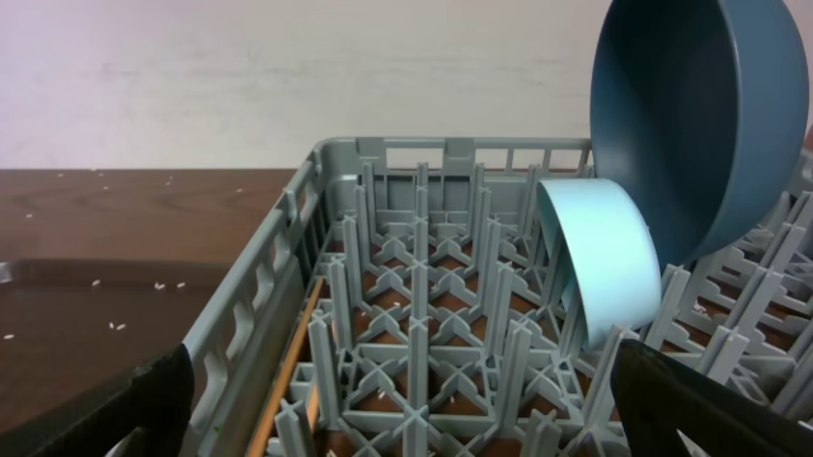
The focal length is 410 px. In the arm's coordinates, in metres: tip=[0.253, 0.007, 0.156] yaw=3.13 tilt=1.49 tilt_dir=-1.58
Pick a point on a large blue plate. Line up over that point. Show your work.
Large blue plate: pixel (705, 114)
Where the gripper would land: below the image
Error right in the image ≈ 0.211 m
Error up in the image ≈ 0.224 m
Image right, in the arm's axes = (cos(yaw), sin(yaw)) = (cos(3.13), sin(3.13)) = (-1.000, 0.012)
Image up, in the arm's axes = (-sin(yaw), cos(yaw)) = (-0.012, -1.000)
Move = error right * image right + error up * image up = 0.211 * (-1.000, 0.012) + 0.224 * (-0.012, -1.000) = (-0.214, -0.221) m
Goal = tip + move = (0.253, 0.007) + (-0.214, -0.221) = (0.039, -0.214) m
Length of the move = sqrt((-0.214)^2 + (-0.221)^2) = 0.308 m
Lined up already (within 0.02 m)? 0.308 >= 0.02, so no
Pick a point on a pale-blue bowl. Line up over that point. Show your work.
Pale-blue bowl: pixel (604, 265)
Where the gripper would land: below the image
Error right in the image ≈ 0.108 m
Error up in the image ≈ 0.121 m
Image right, in the arm's axes = (cos(yaw), sin(yaw)) = (cos(3.13), sin(3.13)) = (-1.000, 0.012)
Image up, in the arm's axes = (-sin(yaw), cos(yaw)) = (-0.012, -1.000)
Move = error right * image right + error up * image up = 0.108 * (-1.000, 0.012) + 0.121 * (-0.012, -1.000) = (-0.109, -0.120) m
Goal = tip + move = (0.253, 0.007) + (-0.109, -0.120) = (0.144, -0.113) m
Length of the move = sqrt((-0.109)^2 + (-0.120)^2) = 0.162 m
Lined up already (within 0.02 m)? 0.162 >= 0.02, so no
